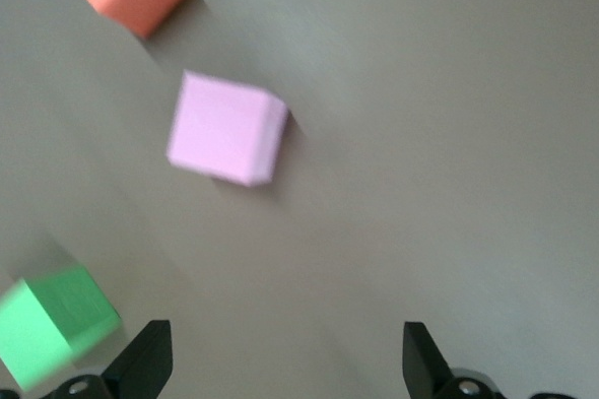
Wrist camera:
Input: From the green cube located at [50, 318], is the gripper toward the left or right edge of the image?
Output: Right
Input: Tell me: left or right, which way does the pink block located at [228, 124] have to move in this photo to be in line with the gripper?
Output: Right
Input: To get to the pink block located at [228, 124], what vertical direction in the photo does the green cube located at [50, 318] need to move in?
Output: Up
